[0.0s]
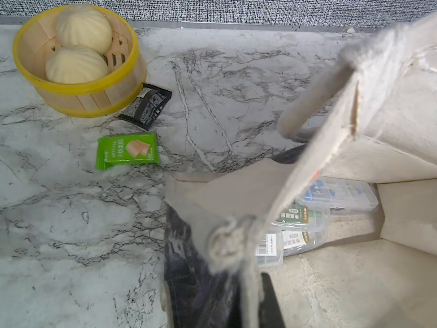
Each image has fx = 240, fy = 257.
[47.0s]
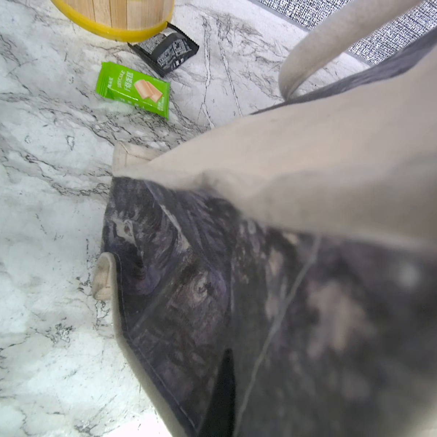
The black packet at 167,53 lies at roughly 313 mm from the camera.
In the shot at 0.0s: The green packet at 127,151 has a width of 42 mm.
